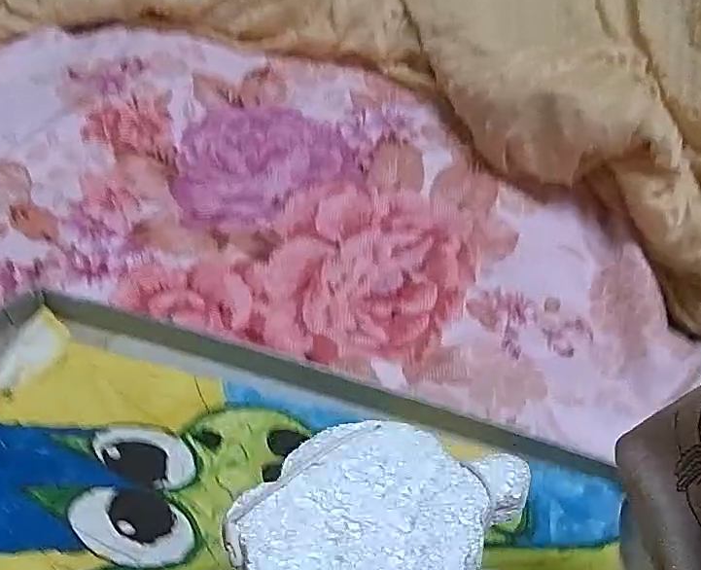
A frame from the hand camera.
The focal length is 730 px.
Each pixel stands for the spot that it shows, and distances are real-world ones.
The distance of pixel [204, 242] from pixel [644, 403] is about 31.3 centimetres.
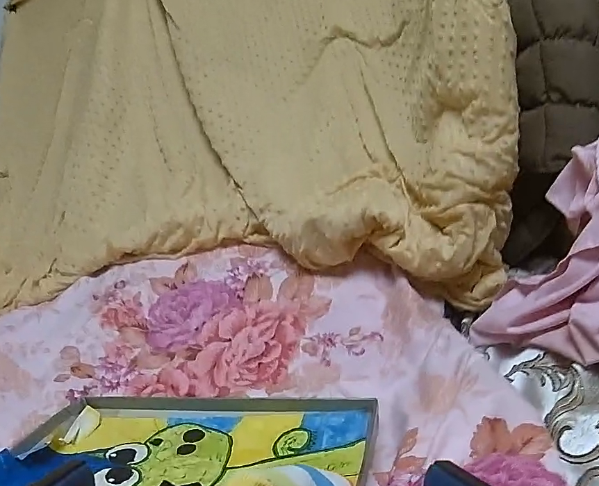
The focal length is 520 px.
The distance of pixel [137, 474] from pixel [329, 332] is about 29.8 centimetres.
